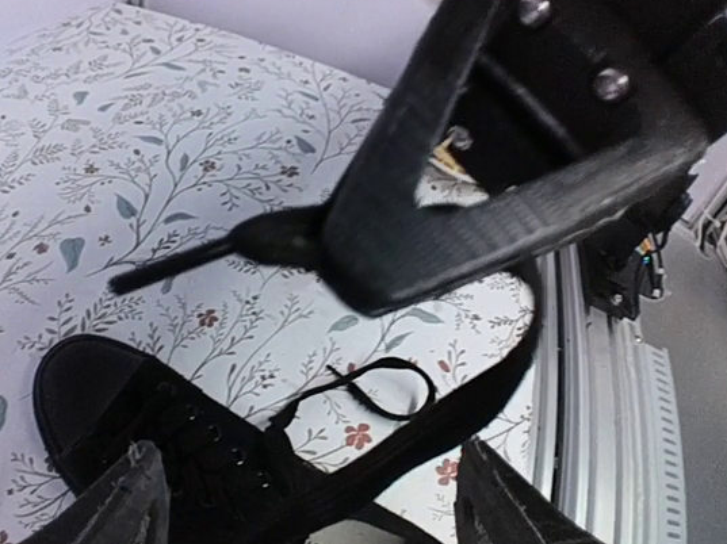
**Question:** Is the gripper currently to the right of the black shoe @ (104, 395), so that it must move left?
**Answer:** yes

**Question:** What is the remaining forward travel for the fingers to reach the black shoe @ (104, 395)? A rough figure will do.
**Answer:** 9 cm

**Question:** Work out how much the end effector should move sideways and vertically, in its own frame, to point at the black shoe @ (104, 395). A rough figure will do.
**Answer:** left 10 cm / down 7 cm

